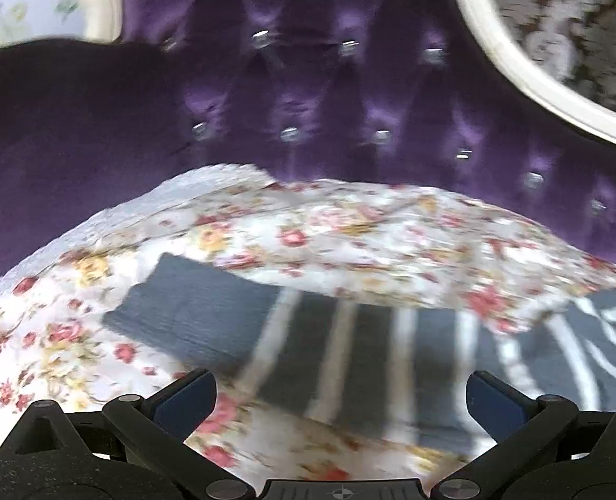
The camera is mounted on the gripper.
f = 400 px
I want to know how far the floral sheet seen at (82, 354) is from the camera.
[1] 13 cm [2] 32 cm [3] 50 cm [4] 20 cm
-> 4
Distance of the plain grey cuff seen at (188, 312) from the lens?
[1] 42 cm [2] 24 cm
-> 2
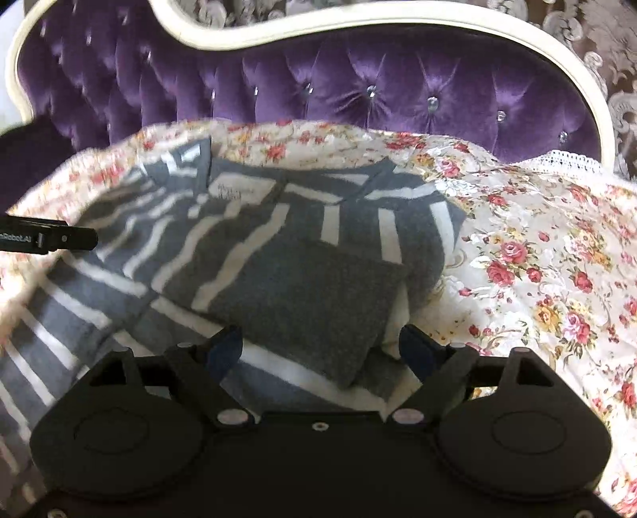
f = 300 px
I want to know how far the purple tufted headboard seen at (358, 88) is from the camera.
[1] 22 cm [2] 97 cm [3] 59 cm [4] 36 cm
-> 4
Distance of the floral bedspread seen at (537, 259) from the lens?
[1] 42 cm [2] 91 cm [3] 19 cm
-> 3
